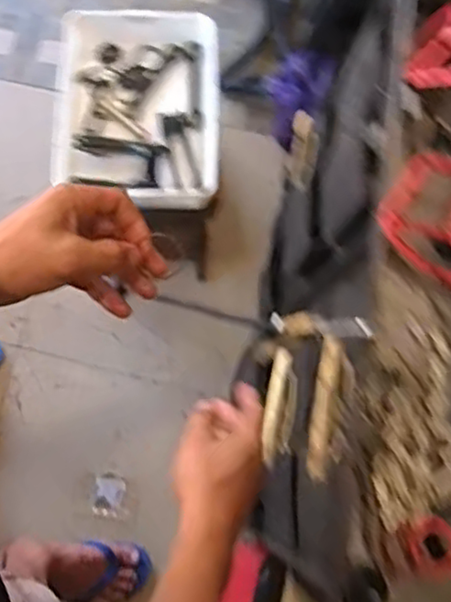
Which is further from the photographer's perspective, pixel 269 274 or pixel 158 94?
pixel 269 274

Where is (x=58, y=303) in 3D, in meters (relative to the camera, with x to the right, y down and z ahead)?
(-0.357, 0.003, 1.429)

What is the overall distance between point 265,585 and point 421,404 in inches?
25.47

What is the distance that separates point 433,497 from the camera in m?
0.598

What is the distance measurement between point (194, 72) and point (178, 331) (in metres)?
0.558

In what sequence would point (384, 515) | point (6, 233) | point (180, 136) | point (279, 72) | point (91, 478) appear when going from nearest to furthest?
point (6, 233) → point (384, 515) → point (180, 136) → point (91, 478) → point (279, 72)

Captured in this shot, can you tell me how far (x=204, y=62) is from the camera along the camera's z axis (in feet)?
3.674

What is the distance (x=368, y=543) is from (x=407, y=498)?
0.046 m

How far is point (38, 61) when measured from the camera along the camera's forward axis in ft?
4.877

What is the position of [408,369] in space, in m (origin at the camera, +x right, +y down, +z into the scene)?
(0.149, 0.051, 0.610)

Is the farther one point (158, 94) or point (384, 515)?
point (158, 94)

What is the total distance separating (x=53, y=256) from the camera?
0.440 metres

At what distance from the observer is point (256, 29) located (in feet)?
5.349

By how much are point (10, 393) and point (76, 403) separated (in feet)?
0.446

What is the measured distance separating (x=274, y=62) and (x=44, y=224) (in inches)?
48.30

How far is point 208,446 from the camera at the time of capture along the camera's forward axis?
60.0 centimetres

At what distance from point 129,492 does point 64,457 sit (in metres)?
0.143

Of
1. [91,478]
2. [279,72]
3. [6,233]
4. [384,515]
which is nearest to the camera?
[6,233]

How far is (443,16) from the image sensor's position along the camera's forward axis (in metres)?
0.660

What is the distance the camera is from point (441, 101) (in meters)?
0.669

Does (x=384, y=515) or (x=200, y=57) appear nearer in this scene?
(x=384, y=515)

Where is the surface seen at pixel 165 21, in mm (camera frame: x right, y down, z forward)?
(-101, -482, 1106)

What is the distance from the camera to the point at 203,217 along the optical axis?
1.299m
